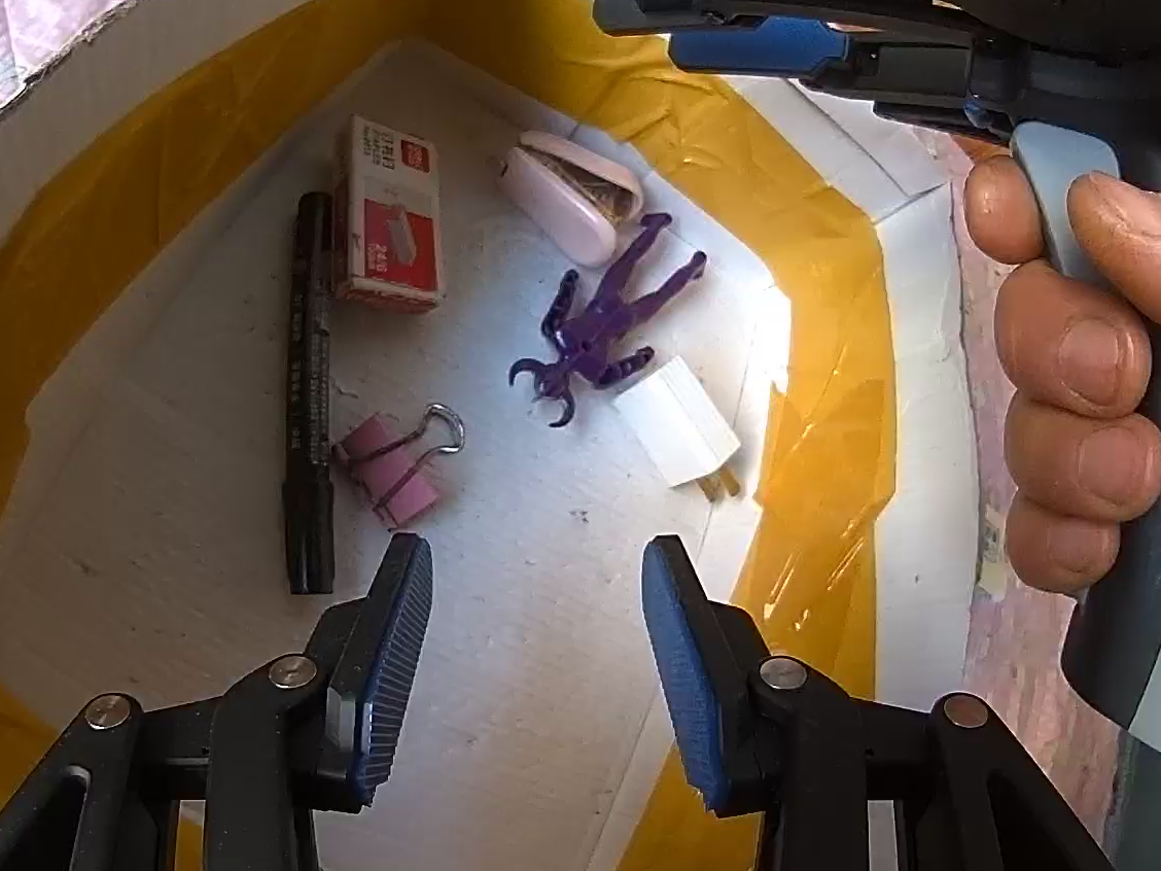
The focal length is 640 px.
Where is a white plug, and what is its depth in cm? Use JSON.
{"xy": [678, 426], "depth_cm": 22.5}
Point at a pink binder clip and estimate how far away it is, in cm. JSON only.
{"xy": [391, 467], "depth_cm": 19.3}
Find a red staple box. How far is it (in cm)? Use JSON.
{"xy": [386, 223], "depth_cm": 20.3}
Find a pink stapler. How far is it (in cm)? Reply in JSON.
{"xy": [566, 197], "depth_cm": 23.8}
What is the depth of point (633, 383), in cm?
24.8
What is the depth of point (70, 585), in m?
0.14
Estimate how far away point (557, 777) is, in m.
0.19
